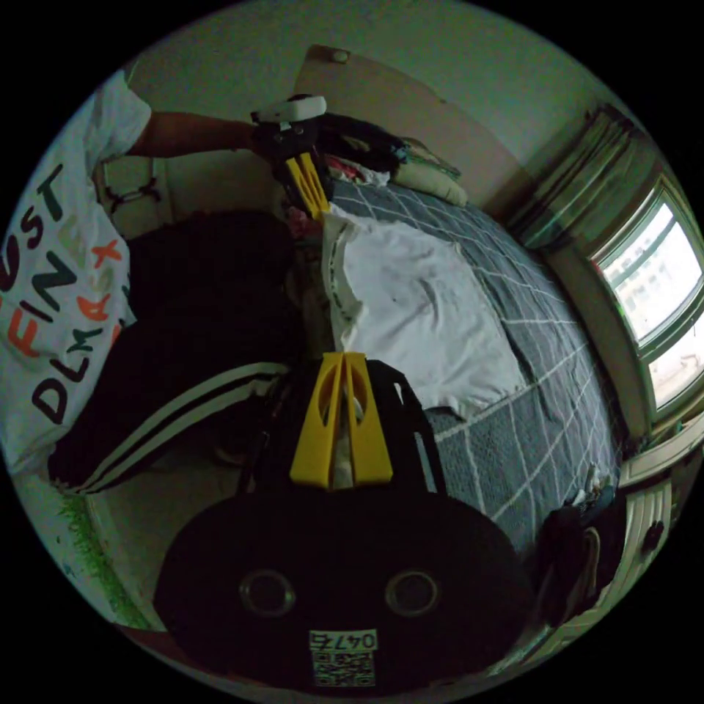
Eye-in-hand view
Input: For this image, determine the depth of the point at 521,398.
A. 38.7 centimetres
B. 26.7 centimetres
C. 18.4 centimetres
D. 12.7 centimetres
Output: A
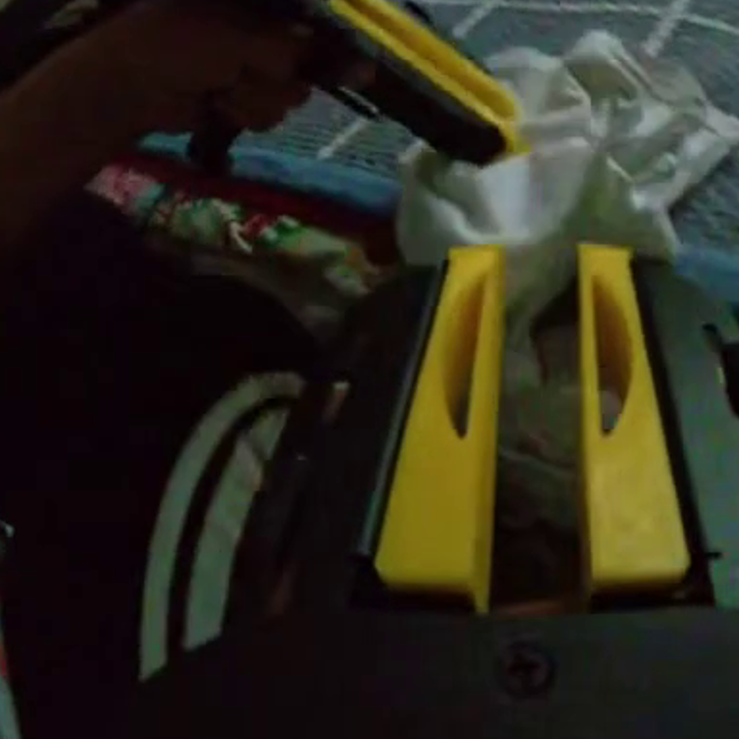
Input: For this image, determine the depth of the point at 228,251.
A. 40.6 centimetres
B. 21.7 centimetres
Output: A
